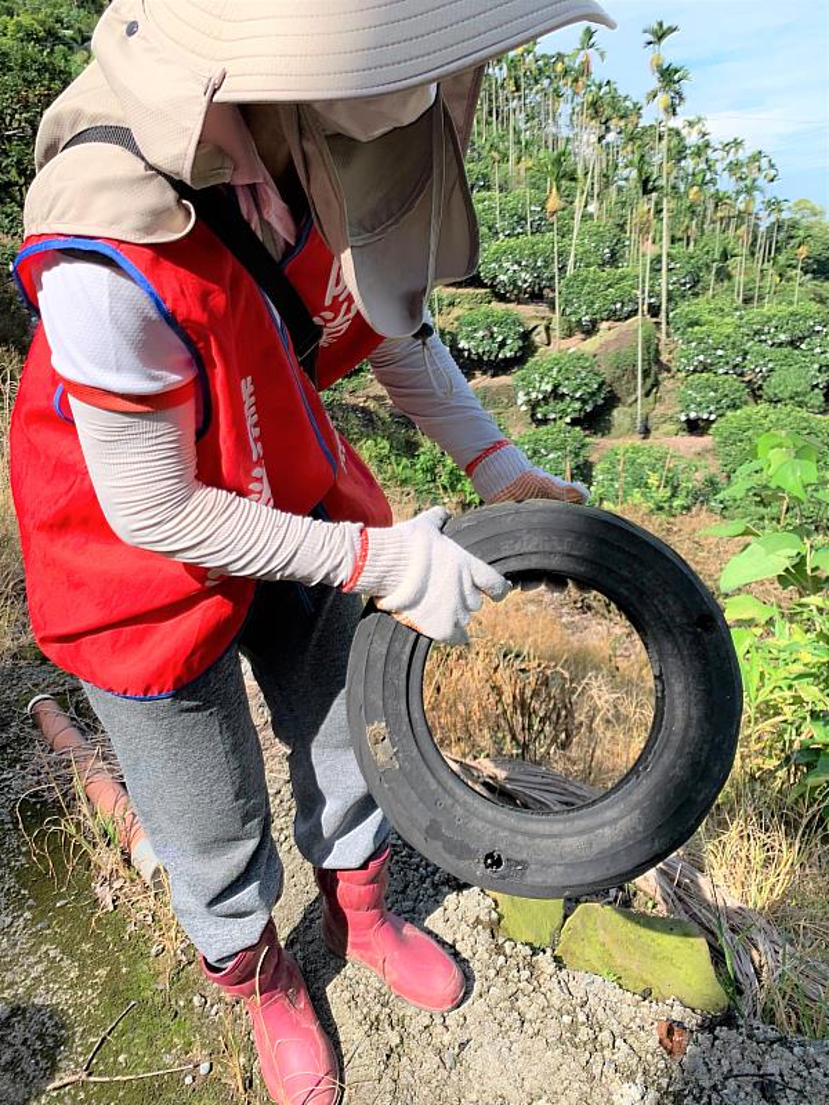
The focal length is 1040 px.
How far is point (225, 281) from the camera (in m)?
0.984
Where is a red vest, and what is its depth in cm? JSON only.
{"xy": [235, 452], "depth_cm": 104.4}
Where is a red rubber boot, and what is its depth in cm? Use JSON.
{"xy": [386, 937], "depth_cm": 148.6}
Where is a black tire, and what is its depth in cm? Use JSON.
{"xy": [647, 783], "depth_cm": 120.9}
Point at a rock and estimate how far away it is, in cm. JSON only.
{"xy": [643, 955], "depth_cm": 146.7}
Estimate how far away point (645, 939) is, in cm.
146.9
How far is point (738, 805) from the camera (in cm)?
185.4
